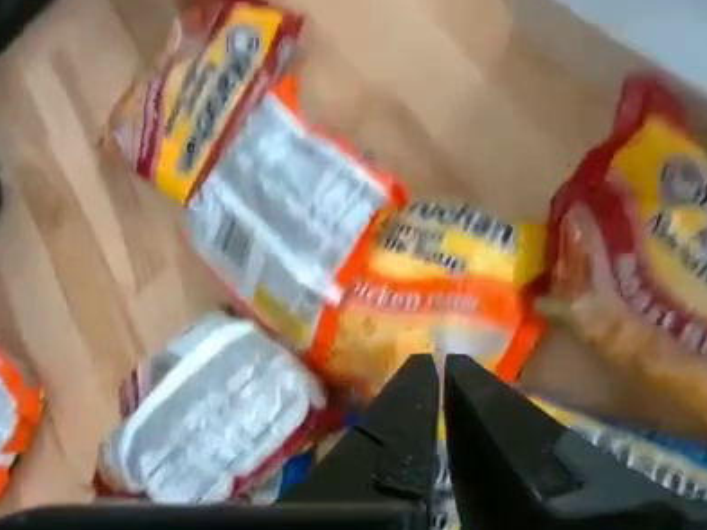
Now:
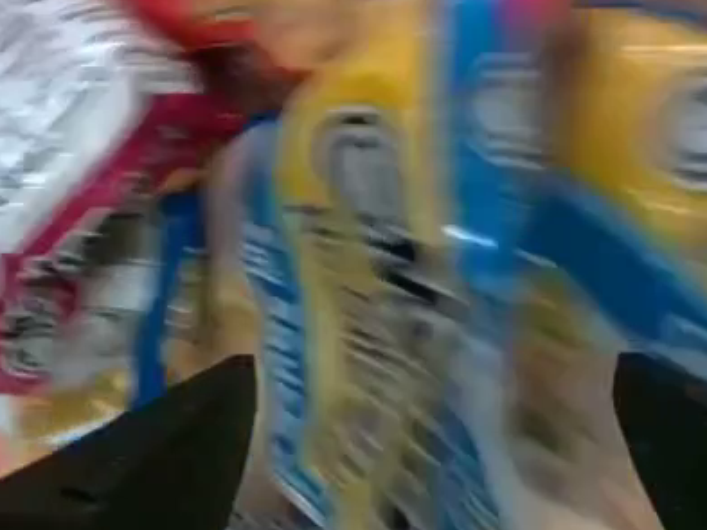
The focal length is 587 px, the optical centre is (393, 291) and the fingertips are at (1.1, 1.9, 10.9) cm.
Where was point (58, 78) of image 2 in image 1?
[278, 394]
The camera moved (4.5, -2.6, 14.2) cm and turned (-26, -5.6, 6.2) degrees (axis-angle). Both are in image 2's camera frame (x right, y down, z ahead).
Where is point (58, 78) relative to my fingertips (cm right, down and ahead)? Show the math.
In image 1: (278, 394)
Lens distortion: small
Without the rotation = (278, 394) rotated by (26, 5.6, -6.2) degrees = (333, 132)
Shift in x = 333 − 58 = 275 px
Pixels from centre = 333 − 393 = -60 px
Depth = (focal length × move right − pixels from centre × move ahead) ÷ shift = (587 × 4.5 − (-60) × 14.2) ÷ 275 = (2641.5 − (-852)) ÷ 275 = 3493.5 ÷ 275 = 12.7 cm
Right of the camera = (x − centre x) × depth ÷ focal length = (58 − 393) × 12.7 ÷ 587 = -7.2 cm
Down from the camera = (y − centre y) × depth ÷ focal length = (78 − 291) × 12.7 ÷ 587 = -4.6 cm
Offset = (right, down, depth) − fingertips = (-7.2, -4.6, 12.7) − (1.1, 1.9, 10.9) = (-8.3, -6.5, 1.8) cm
Between the fingers? no
